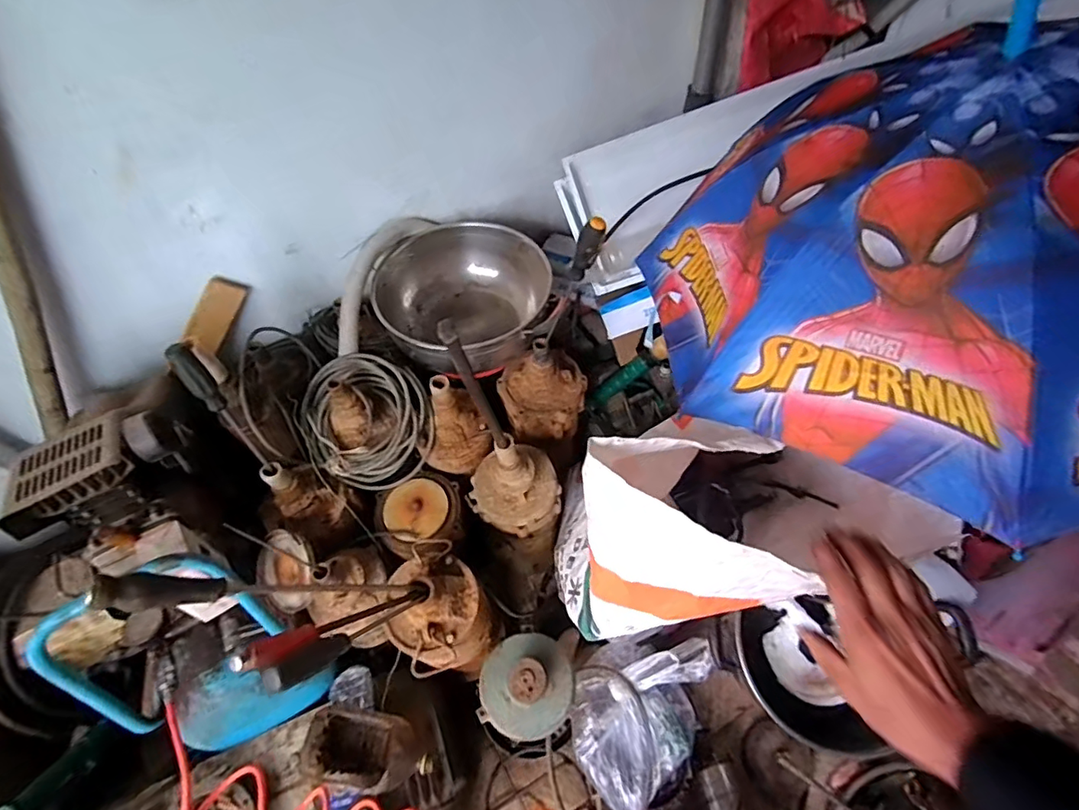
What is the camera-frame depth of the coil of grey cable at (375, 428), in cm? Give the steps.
Edges: (364, 352), (364, 489)
Physical size across the view ≈ 25.0 cm
Size in the image = 489 - 352 = 137 px
Focal length ≈ 530 px
Depth = focal length · physical size / size in the image = 530 · 25.0 / 137 = 96.7 cm
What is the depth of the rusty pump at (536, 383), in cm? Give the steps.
Edges: (541, 337), (541, 441)
Physical size across the view ≈ 20.0 cm
Size in the image = 441 - 337 = 104 px
Depth = focal length · physical size / size in the image = 530 · 20.0 / 104 = 101.9 cm
